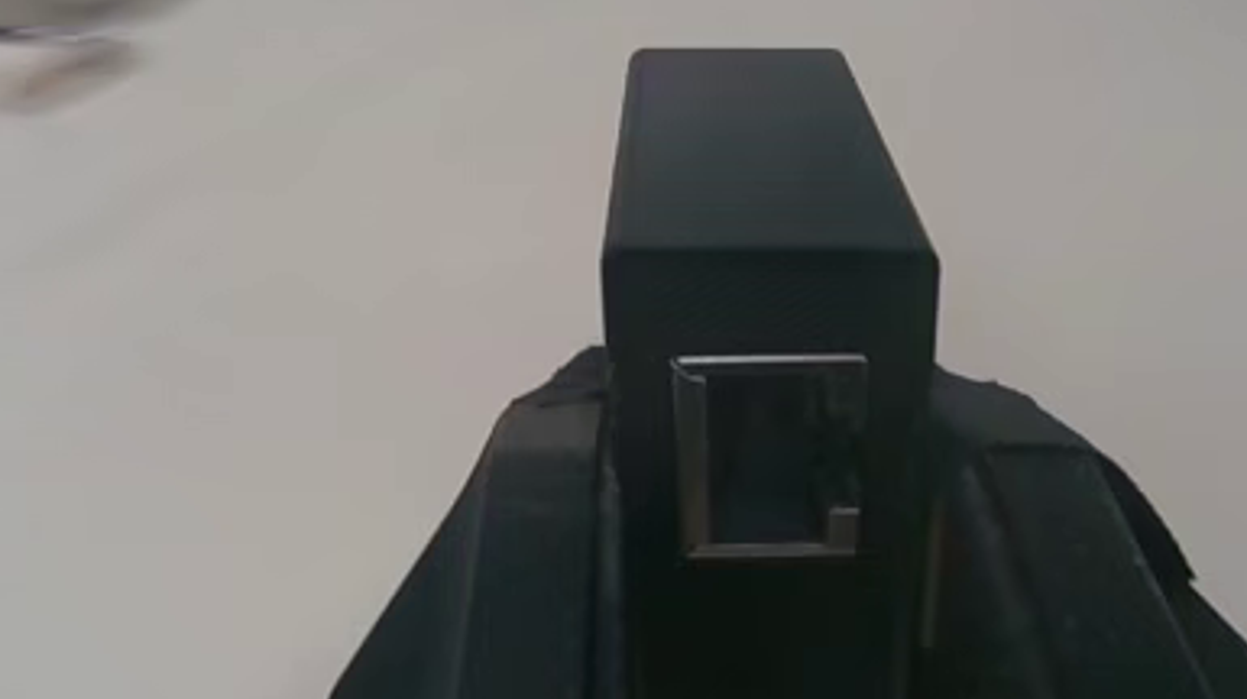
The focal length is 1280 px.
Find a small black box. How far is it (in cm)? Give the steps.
Pixel: (766, 244)
Endpoints: (623, 499), (927, 499)
Size in pixels = 927 − 623 = 304 px
Physical size ≈ 1.8 cm
Distance from the camera = focal length × physical size / size in pixels = 1280 × 1.8 / 304 = 7.6 cm
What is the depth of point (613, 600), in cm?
6.9
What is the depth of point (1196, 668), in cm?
6.3
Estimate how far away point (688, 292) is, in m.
0.073
